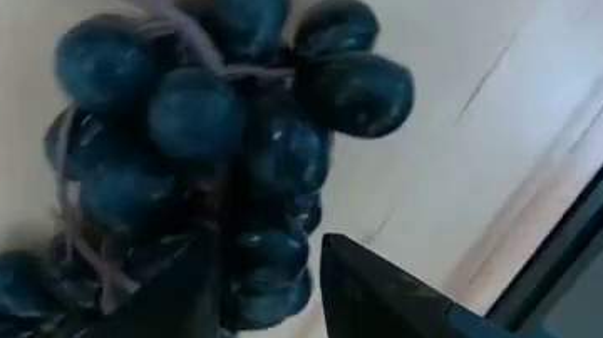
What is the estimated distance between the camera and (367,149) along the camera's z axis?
0.156 meters

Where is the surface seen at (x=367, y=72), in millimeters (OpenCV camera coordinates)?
(12, -18, 107)

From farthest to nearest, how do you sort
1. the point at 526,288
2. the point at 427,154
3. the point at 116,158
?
the point at 526,288 > the point at 427,154 > the point at 116,158

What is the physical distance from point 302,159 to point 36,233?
85mm

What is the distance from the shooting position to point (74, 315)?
0.430 ft

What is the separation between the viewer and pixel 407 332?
0.070 metres

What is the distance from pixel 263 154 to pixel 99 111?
0.105 ft

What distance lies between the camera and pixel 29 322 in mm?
139

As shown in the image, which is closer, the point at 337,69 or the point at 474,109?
the point at 337,69

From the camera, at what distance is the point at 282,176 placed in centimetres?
10.6

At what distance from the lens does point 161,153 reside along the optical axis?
10.1 cm

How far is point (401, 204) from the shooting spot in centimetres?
16.8

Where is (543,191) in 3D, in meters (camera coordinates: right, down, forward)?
(0.073, 0.007, 0.178)

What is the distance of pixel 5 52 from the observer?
0.121m

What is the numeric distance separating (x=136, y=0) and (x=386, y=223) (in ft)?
0.317

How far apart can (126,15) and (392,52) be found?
6.8cm

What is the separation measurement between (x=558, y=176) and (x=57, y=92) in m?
0.147

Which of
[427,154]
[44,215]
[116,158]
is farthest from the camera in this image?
[427,154]

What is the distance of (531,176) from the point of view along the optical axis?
0.571 ft

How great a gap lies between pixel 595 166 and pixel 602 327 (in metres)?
0.068

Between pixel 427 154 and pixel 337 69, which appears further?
pixel 427 154

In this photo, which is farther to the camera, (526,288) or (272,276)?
(526,288)

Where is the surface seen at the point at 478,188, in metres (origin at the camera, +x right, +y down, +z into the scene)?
(0.052, 0.006, 0.171)
